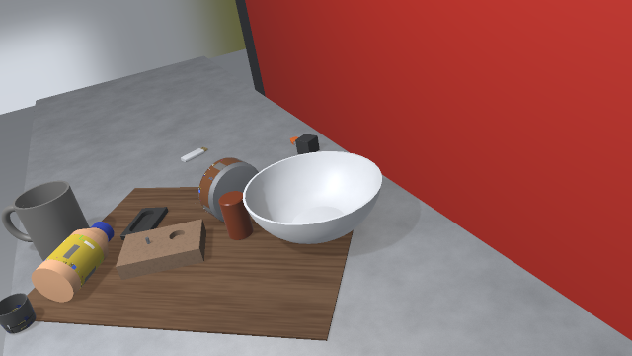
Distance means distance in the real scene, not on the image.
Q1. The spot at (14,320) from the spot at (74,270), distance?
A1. Around 0.077 metres

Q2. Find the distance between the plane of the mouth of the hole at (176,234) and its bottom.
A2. Around 0.007 metres

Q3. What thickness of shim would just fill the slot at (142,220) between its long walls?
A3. Around 0.020 metres

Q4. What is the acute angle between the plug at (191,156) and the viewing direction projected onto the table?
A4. Around 49 deg

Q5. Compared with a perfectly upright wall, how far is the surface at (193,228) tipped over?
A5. Around 90 deg

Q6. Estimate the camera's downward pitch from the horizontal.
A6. Around 29 deg

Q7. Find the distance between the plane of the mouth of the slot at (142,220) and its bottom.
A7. Around 0.007 metres

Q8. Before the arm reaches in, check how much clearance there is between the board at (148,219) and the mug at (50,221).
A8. Around 0.044 metres

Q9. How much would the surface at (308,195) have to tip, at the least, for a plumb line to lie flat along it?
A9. Around 51 deg

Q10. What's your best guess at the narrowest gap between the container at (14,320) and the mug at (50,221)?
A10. Around 0.090 metres

